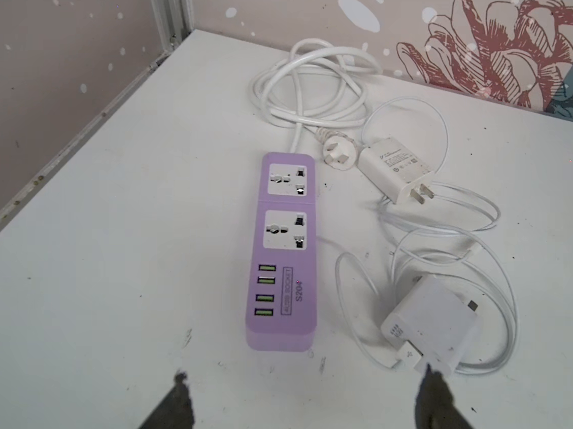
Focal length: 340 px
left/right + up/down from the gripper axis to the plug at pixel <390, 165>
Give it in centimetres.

Right 8.8 cm, down 3.0 cm.

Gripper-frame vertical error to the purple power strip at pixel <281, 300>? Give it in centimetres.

Down 7.6 cm.

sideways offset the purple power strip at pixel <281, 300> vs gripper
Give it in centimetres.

Left 1.2 cm.

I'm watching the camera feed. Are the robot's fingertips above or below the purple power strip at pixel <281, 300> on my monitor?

Below.

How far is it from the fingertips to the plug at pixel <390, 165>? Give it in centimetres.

26.1 cm.

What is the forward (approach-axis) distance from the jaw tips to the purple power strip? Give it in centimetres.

12.2 cm.

